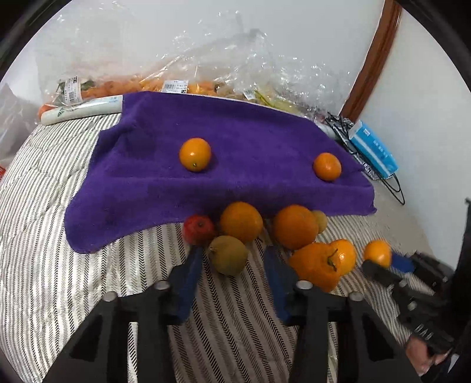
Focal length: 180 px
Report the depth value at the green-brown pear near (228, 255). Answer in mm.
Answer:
~114 mm
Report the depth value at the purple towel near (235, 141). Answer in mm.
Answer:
~240 mm
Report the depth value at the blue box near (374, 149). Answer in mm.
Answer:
~336 mm
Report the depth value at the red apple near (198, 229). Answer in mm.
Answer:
~126 mm
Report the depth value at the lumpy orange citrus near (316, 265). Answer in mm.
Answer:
~109 mm
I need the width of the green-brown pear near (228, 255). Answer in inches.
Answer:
~1.1 in
